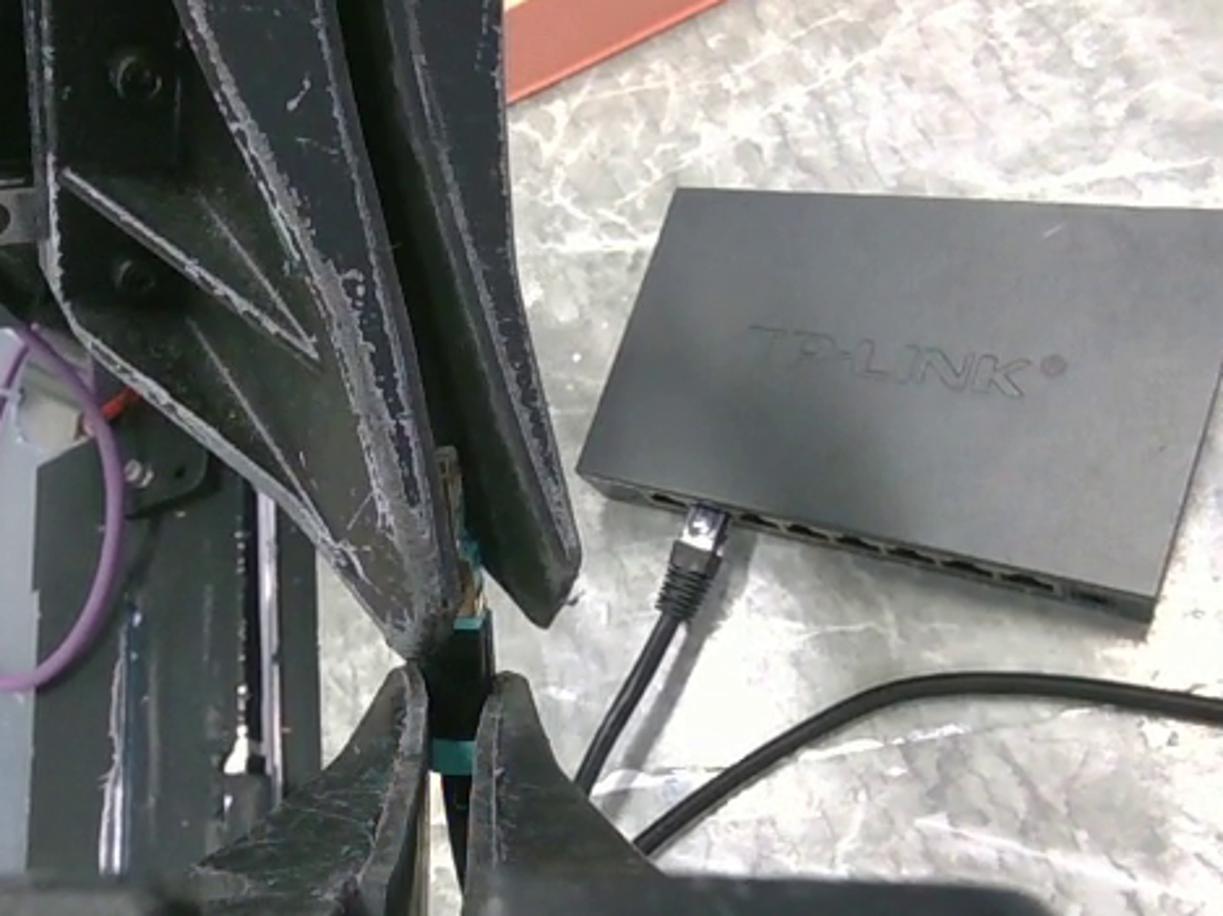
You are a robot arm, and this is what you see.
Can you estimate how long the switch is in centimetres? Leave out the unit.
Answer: 15.8
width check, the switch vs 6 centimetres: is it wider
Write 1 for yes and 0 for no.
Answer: 1
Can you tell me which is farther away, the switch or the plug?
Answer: switch
